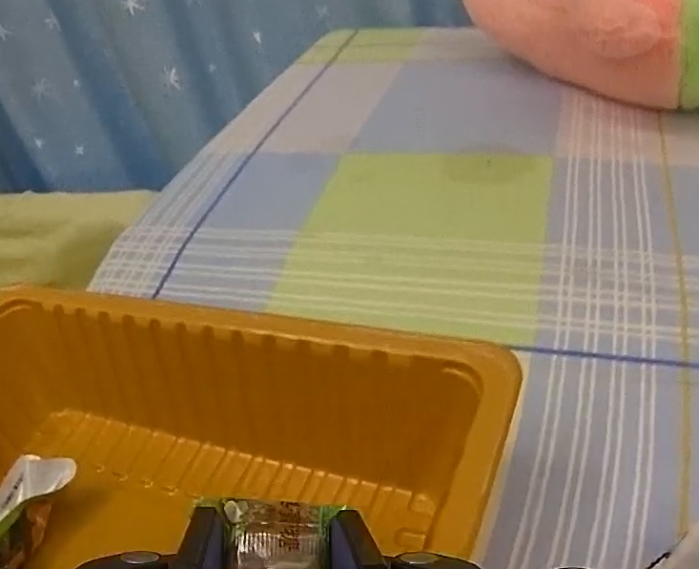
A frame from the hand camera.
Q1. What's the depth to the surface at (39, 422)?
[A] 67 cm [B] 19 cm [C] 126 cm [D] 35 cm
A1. [D]

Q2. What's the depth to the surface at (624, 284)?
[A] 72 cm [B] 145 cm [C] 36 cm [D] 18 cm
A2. [C]

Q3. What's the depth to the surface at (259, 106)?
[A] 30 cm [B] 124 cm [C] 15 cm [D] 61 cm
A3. [D]

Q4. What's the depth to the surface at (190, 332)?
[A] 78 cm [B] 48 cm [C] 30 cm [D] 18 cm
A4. [C]

